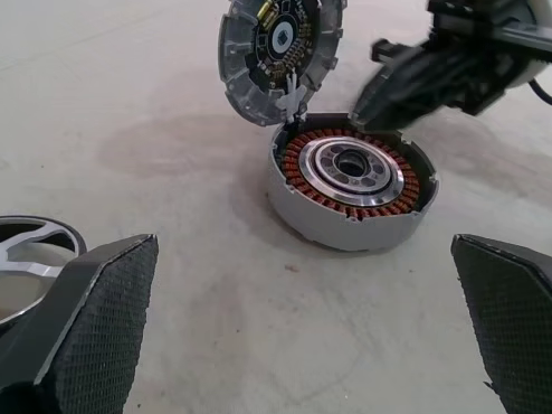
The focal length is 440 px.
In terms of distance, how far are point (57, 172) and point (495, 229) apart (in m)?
0.23

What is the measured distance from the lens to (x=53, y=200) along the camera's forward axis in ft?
0.65

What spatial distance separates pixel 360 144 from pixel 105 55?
0.622ft

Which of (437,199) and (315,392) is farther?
(437,199)

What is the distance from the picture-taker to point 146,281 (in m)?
0.10

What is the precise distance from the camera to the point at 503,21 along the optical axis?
0.20 meters

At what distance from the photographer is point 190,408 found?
0.14m

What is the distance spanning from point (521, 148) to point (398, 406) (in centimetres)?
22.0

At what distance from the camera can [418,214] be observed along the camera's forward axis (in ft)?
0.66

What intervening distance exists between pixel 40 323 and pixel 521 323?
79 mm

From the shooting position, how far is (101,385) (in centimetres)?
7.0

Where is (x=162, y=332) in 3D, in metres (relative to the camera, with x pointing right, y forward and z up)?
(-0.042, 0.162, -0.047)

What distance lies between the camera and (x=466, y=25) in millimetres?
205

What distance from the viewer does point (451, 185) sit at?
25.6 cm

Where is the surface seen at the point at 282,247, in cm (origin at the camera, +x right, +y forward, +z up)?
(0.2, 20.1, -1.9)

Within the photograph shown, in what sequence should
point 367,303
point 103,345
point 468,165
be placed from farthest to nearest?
1. point 468,165
2. point 367,303
3. point 103,345

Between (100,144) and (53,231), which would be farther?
(100,144)

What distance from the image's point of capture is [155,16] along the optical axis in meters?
0.35

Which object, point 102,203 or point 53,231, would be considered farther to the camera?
point 102,203

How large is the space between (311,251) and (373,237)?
2.9 cm

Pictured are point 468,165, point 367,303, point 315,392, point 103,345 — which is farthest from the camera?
point 468,165

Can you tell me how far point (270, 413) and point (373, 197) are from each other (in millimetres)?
107

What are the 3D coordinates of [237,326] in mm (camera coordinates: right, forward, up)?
(-15, 169, -46)
